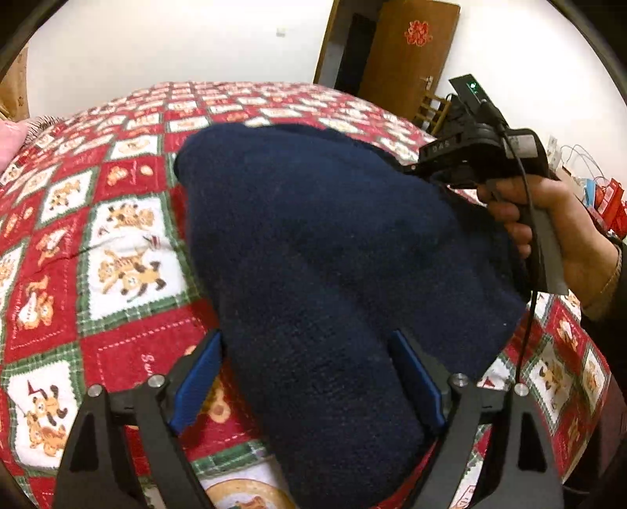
Query: Estimate depth: the spot at pixel [243, 361]. (Unit: inches)
Result: 3.7 inches
Query: Checking: how far is the spot at pixel [195, 433] from my camera right now? (Unit: inches)
Result: 3.3 inches
Query: Is the spot at pixel [169, 211] more than 4 inches from where the picture was taken? Answer yes or no.
Result: yes
Query: depth from camera for the spot at pixel [328, 340]
(Unit: inches)
Result: 3.4 inches
